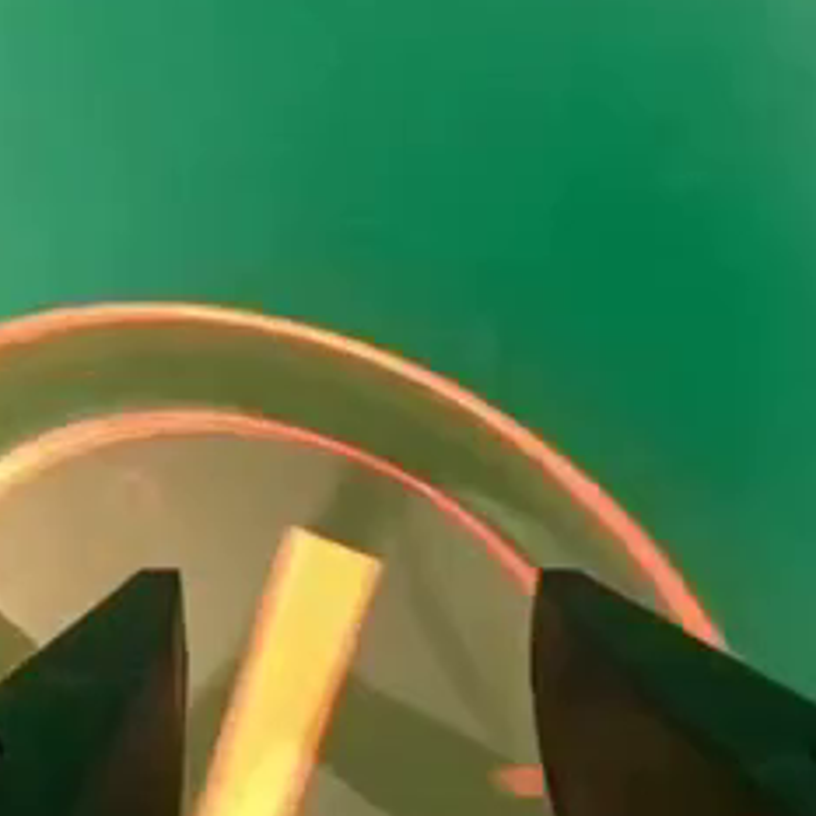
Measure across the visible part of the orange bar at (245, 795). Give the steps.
Real size ≈ 1.5 cm
Endpoints: (209, 783), (302, 814)
Size in pixels = √((302 − 209)² + (814 − 783)²) = 98 px
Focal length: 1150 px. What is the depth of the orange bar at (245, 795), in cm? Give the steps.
Distance = focal length × real size / size in pixels = 1150 × 1.5 / 98 = 17.6 cm
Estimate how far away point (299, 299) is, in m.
0.153
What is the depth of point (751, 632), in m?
0.147
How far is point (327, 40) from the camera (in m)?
0.141
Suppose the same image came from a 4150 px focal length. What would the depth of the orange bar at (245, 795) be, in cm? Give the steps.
Distance = focal length × real size / size in pixels = 4150 × 1.5 / 98 = 63.5 cm
